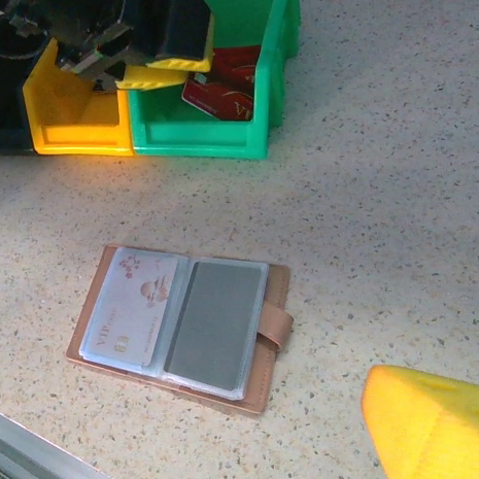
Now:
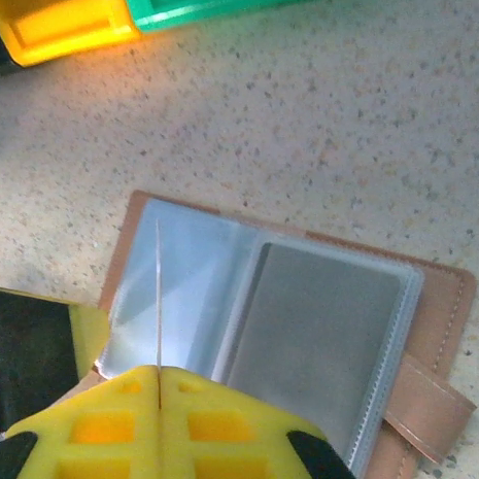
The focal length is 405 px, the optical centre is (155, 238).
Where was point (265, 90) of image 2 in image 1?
[202, 198]
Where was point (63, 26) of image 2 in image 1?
[82, 138]
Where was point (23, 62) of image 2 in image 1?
[42, 151]
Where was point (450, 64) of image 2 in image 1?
[290, 202]
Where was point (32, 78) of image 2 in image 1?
[36, 163]
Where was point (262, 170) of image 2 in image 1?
[198, 240]
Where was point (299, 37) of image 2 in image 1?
[222, 175]
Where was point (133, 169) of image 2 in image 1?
[114, 232]
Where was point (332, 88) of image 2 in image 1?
[237, 203]
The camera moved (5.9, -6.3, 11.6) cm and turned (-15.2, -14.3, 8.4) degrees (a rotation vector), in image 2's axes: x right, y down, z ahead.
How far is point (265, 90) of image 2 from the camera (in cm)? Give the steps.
In image 1: (202, 198)
Lens distortion: small
Without the rotation = (202, 198) rotated by (15.2, 14.3, -8.4) degrees = (301, 61)
Shift in x = 301 − 265 = 36 px
Pixels from centre = 301 − 155 = 146 px
Depth = (focal length × move right − pixels from centre × move ahead) ÷ shift = (405 × 5.9 − 146 × 11.6) ÷ 36 = (2389.5 − 1693.6) ÷ 36 = 695.9 ÷ 36 = 19.3 cm
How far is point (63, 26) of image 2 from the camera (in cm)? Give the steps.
In image 1: (82, 138)
Lens distortion: small
Without the rotation = (82, 138) rotated by (15.2, 14.3, -8.4) degrees = (158, 22)
Shift in x = 158 − 63 = 95 px
Pixels from centre = 158 − 155 = 3 px
Depth = (focal length × move right − pixels from centre × move ahead) ÷ shift = (405 × 5.9 − 3 × 11.6) ÷ 95 = (2389.5 − 34.8) ÷ 95 = 2354.7 ÷ 95 = 24.8 cm
